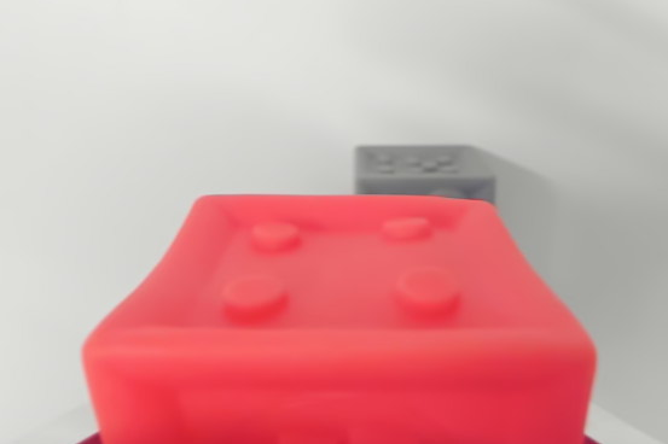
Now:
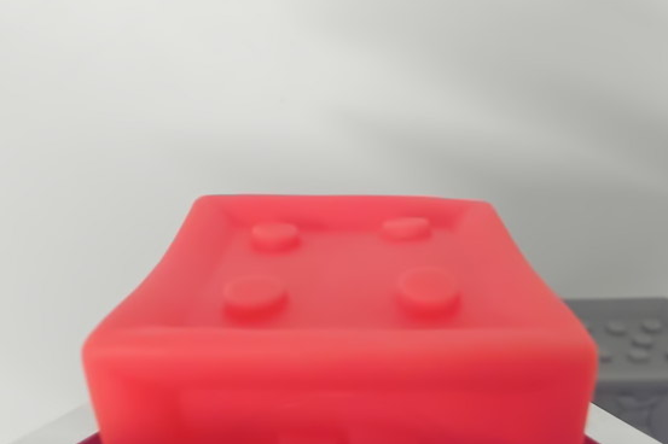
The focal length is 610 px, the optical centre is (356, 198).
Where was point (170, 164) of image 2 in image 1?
[26, 6]
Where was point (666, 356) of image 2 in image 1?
[439, 170]
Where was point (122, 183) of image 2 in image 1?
out of view
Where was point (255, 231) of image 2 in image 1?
moved
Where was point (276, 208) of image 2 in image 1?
moved
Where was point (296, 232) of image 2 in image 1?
moved
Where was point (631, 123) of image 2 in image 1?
out of view
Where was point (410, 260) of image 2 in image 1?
moved
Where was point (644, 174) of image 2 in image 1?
[441, 27]
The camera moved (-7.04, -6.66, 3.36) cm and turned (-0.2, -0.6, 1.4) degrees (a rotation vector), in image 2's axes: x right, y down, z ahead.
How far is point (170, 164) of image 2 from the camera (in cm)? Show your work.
In image 1: (26, 6)
Lens distortion: small
Without the rotation = (26, 6) rotated by (0.2, 0.6, -1.4) degrees = (29, 13)
Disparity in y = 13 - 164 = -151 px
Pixels from centre = 13 - 198 = -185 px
Depth = (focal length · move down - pixels from centre · move ahead) / disparity = (610 · (-6.66) - (-185) · 3.36) / (-151) = (-4062.6 - (-621.6)) / (-151) = -3441 / (-151) = 22.8 cm
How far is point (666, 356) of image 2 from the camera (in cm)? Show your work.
In image 1: (439, 170)
Lens distortion: small
Without the rotation = (439, 170) rotated by (0.2, 0.6, -1.4) degrees = (445, 166)
Disparity in x = 445 - 666 = -221 px
Pixels from centre = 445 - 356 = 89 px
Depth = (focal length · move right - pixels from centre · move ahead) / disparity = (610 · (-7.04) - 89 · 3.36) / (-221) = (-4294.4 - 299.04) / (-221) = -4593.44 / (-221) = 20.8 cm
